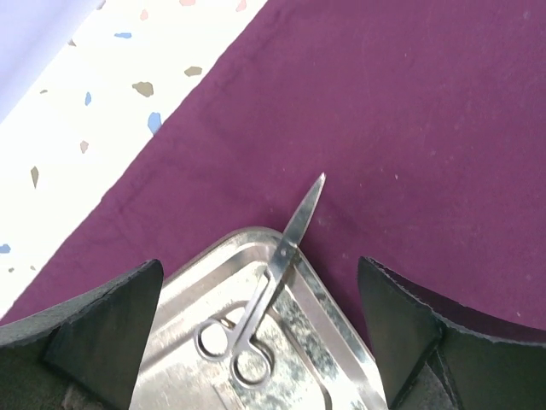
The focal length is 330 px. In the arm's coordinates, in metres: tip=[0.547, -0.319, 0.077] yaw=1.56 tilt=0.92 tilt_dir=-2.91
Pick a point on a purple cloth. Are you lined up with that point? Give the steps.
Purple cloth: at (412, 100)
Spot straight below the gripper: (287, 253)
Offset right in the image ≈ 0.069 m
Offset up in the image ≈ 0.085 m
Image right, in the arm's axes = (cos(yaw), sin(yaw)) = (cos(1.56), sin(1.56)) = (0.011, 1.000)
Image up, in the arm's axes = (-sin(yaw), cos(yaw)) = (-1.000, 0.011)
Move = offset right * image right + offset up * image up = 0.069 * (0.011, 1.000) + 0.085 * (-1.000, 0.011) = (-0.084, 0.070) m
Goal = tip + move = (0.547, -0.319) + (-0.084, 0.070) = (0.463, -0.249) m
Length of the move = sqrt((-0.084)^2 + 0.070^2) = 0.109 m
Lined up (within 0.02 m)? 0.109 >= 0.02, so no
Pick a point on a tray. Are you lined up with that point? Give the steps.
Tray: at (325, 369)
Spot straight below the gripper: (287, 253)
Offset right in the image ≈ 0.022 m
Offset up in the image ≈ -0.066 m
Image right, in the arm's axes = (cos(yaw), sin(yaw)) = (cos(1.56), sin(1.56)) = (0.011, 1.000)
Image up, in the arm's axes = (-sin(yaw), cos(yaw)) = (-1.000, 0.011)
Move = offset right * image right + offset up * image up = 0.022 * (0.011, 1.000) + (-0.066) * (-1.000, 0.011) = (0.066, 0.021) m
Goal = tip + move = (0.547, -0.319) + (0.066, 0.021) = (0.613, -0.298) m
Length of the move = sqrt(0.066^2 + 0.021^2) = 0.069 m
Lined up (within 0.02 m)? 0.069 >= 0.02, so no
